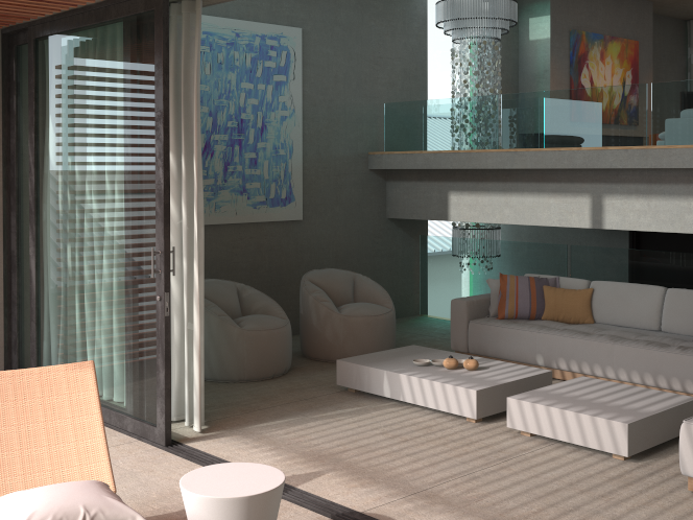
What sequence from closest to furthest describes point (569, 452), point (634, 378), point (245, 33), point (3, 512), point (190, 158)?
1. point (3, 512)
2. point (569, 452)
3. point (190, 158)
4. point (634, 378)
5. point (245, 33)

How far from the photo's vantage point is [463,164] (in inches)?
374

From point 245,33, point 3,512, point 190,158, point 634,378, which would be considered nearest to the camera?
point 3,512

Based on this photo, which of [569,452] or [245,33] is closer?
[569,452]

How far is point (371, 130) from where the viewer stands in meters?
10.5

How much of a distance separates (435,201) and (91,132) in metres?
4.61

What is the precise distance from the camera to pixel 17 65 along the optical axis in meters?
7.60

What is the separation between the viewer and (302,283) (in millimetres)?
8846

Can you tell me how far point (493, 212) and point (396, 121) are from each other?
1671mm

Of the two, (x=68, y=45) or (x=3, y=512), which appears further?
(x=68, y=45)

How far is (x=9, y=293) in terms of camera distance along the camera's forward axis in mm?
7840

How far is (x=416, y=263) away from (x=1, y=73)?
5.41m

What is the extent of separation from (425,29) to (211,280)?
15.0 ft

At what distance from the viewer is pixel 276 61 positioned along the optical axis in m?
9.50

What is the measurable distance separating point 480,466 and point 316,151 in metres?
5.13

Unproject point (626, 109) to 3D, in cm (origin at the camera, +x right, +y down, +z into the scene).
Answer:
(256, -138, 830)

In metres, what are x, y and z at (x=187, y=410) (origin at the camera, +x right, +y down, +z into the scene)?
(-1.09, 1.03, 6.45)

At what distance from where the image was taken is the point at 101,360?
664 centimetres

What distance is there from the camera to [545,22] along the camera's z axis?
1196cm

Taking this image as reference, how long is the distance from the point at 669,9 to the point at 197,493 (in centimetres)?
1277

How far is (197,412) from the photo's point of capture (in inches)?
249

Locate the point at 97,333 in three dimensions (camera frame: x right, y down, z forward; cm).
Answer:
(-177, 52, 667)

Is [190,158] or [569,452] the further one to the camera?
[190,158]
